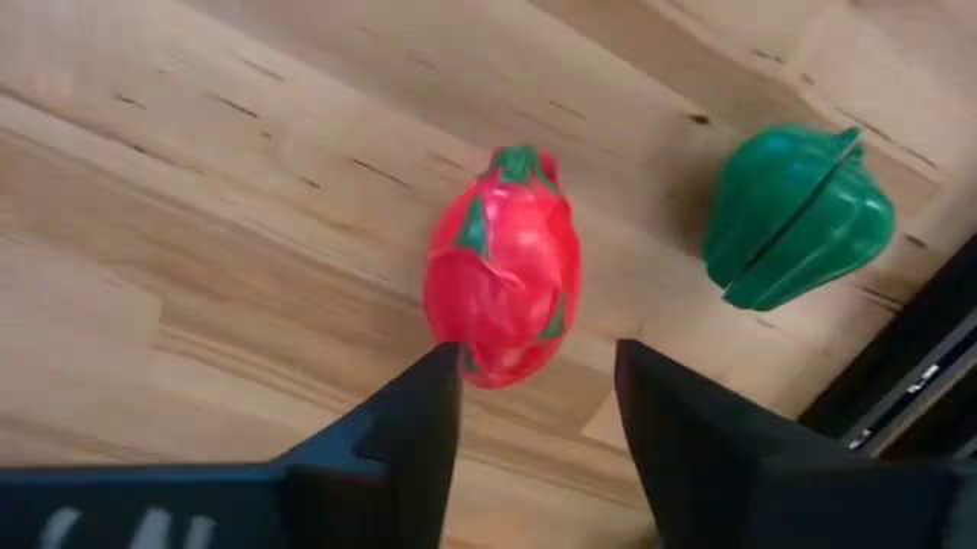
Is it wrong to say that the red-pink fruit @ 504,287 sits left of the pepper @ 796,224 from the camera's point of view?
No
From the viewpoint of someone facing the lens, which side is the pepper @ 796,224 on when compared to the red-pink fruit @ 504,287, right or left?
Left
